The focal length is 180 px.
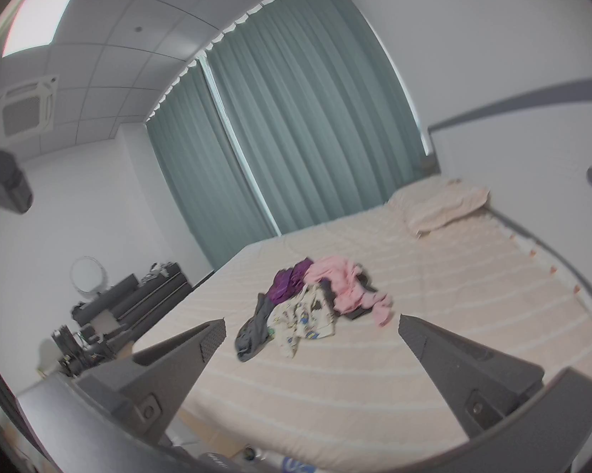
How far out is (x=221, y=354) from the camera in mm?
575

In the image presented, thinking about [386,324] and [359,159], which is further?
[359,159]

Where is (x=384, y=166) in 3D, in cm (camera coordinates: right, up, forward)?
(81.0, 64.4, 150.3)

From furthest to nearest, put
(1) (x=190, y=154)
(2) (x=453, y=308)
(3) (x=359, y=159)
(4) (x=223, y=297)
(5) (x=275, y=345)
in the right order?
(1) (x=190, y=154) > (3) (x=359, y=159) > (4) (x=223, y=297) > (5) (x=275, y=345) > (2) (x=453, y=308)

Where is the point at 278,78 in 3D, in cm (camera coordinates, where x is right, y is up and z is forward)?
(-19.8, 153.6, 143.4)

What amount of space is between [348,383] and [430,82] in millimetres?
1377

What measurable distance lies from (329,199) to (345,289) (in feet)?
4.493

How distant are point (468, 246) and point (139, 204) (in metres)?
3.459

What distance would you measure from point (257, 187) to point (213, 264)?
5.536 feet

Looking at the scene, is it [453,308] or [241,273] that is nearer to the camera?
[453,308]

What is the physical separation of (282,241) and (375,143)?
121.2 cm

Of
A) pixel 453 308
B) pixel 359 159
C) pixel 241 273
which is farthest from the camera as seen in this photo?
pixel 359 159

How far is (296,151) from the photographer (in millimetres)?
1719

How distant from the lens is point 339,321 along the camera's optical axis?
0.519 m

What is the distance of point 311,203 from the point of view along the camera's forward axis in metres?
1.904

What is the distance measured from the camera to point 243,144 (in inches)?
73.43

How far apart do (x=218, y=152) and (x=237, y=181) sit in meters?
0.433

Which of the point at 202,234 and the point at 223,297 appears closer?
the point at 223,297

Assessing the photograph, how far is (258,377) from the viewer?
43.6 centimetres

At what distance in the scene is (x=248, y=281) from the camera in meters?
1.085

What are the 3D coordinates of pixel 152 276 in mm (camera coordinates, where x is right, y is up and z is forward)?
(-2018, -568, 2189)

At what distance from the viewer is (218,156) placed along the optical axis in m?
2.031

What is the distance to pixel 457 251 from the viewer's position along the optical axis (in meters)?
0.505
